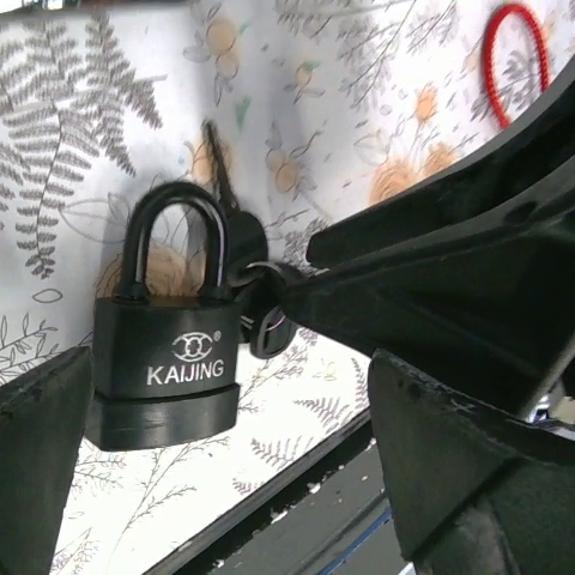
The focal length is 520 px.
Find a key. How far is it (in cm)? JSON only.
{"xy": [247, 234], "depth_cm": 20.3}
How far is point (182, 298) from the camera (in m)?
0.18
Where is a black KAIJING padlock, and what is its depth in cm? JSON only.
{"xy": [165, 336], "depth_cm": 16.6}
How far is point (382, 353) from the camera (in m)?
0.13
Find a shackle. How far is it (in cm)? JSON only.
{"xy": [176, 192], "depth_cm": 17.4}
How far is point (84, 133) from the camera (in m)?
0.16
